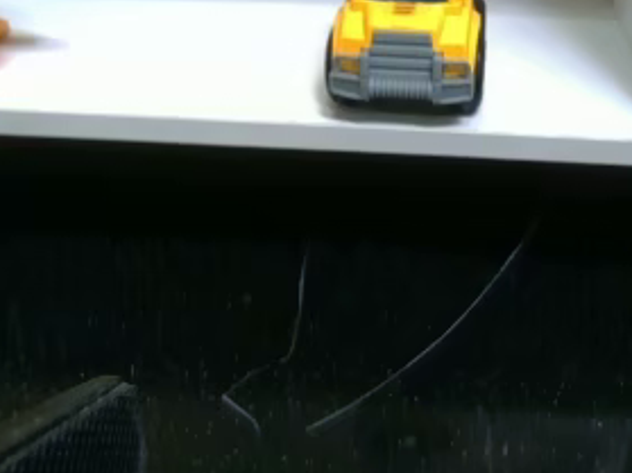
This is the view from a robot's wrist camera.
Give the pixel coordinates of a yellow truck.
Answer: x=406, y=7
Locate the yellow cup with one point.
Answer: This photo doesn't show any yellow cup.
